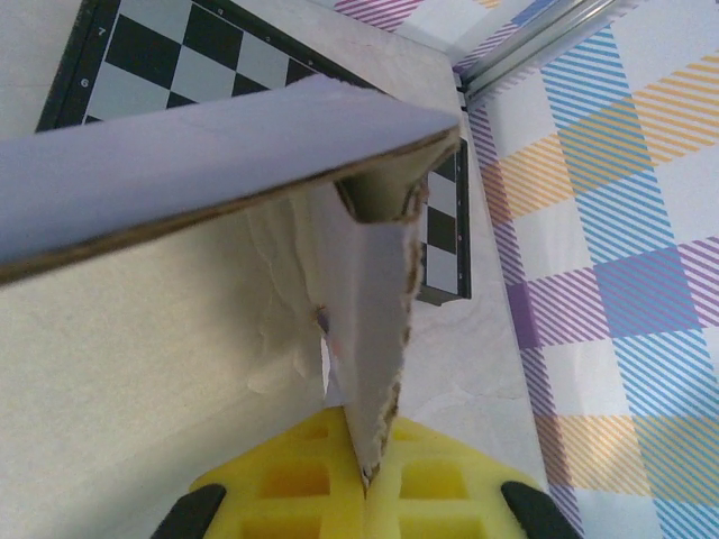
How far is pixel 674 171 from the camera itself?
462mm

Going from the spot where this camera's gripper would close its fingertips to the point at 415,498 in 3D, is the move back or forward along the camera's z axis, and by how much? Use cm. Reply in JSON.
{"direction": "back", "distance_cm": 2.3}

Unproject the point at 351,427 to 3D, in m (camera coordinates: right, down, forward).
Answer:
(-0.001, 0.027, 0.076)

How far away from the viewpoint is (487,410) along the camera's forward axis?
46.5 cm

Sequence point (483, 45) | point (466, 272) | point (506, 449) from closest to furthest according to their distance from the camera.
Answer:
point (466, 272) → point (506, 449) → point (483, 45)

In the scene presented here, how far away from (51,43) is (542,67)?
0.539 metres

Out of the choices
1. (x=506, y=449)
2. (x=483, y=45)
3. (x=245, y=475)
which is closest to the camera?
(x=245, y=475)

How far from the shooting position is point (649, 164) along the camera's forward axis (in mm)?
480

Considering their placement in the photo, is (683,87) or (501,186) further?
(501,186)

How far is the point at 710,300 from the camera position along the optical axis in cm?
44.1

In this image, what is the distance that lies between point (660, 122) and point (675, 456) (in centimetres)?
35.7

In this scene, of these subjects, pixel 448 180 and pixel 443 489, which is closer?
pixel 443 489

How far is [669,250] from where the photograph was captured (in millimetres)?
468

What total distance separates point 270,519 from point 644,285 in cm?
54.3

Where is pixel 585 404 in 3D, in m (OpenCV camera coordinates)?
(0.283, 0.164, 0.536)

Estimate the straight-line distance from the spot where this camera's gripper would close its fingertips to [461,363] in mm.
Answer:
386

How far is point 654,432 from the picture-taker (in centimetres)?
48.0

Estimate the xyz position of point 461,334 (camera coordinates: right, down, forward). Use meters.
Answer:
(0.113, 0.067, 0.469)

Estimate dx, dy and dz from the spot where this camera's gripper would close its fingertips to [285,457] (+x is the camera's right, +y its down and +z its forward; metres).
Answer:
(-0.013, -0.005, -0.021)

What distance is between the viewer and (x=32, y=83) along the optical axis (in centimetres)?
28.0

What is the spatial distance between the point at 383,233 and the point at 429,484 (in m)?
0.043

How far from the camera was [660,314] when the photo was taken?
47.5cm

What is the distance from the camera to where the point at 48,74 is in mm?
287

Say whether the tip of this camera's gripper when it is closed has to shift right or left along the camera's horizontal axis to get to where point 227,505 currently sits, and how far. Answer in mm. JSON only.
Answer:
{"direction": "left", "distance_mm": 19}

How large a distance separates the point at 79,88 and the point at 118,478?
0.754 feet

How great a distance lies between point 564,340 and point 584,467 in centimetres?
15.5

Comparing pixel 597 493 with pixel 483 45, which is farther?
pixel 483 45
